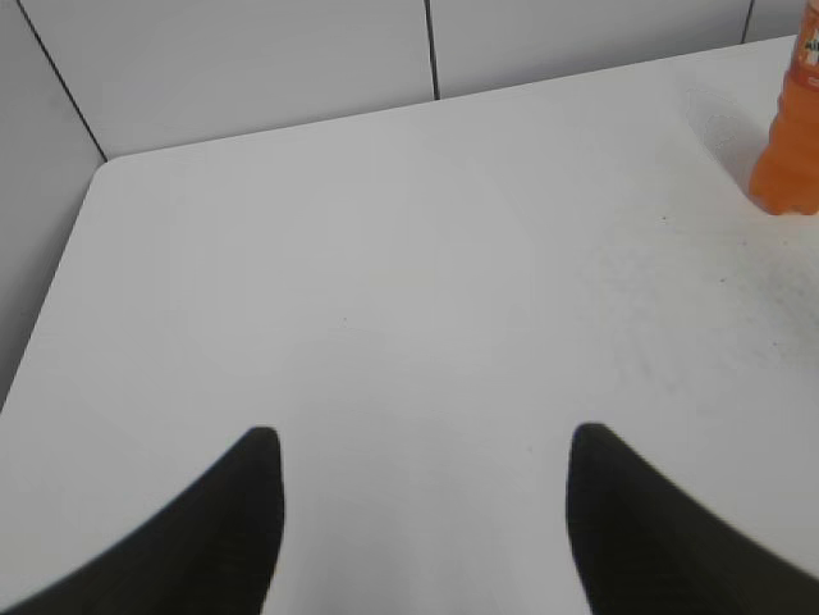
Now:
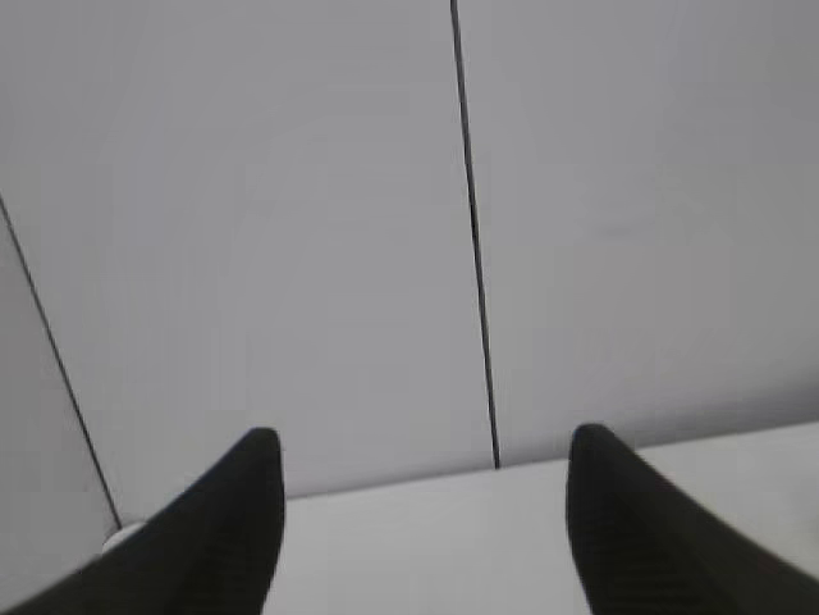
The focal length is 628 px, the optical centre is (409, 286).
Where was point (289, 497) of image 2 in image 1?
[254, 132]
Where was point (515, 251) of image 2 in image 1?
out of view
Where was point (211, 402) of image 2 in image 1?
[170, 36]
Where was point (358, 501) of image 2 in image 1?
[316, 130]
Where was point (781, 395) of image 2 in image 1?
[691, 27]
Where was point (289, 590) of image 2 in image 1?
[262, 188]
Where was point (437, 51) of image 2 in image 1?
out of view
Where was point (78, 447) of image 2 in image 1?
[53, 81]
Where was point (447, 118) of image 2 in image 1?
out of view
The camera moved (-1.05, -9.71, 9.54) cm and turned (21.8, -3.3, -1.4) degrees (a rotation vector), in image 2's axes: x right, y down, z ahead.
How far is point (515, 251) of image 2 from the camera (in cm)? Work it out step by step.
In image 1: out of view, so can't triangulate
Depth by eye ≈ 49.6 cm
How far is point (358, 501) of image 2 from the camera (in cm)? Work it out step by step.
In image 1: (316, 130)
Lens distortion: small
With the camera's turn undone = (316, 130) rotated by (-21.8, 3.3, 1.4) degrees = (355, 371)
Disparity in y = 371 - 501 = -130 px
Pixels from centre = 371 - 286 = 85 px
Depth = (focal length · move down - pixels from centre · move ahead) / disparity = (628 · (-9.71) - 85 · 9.54) / (-130) = (-6097.88 - 810.9) / (-130) = -6908.78 / (-130) = 53.1 cm
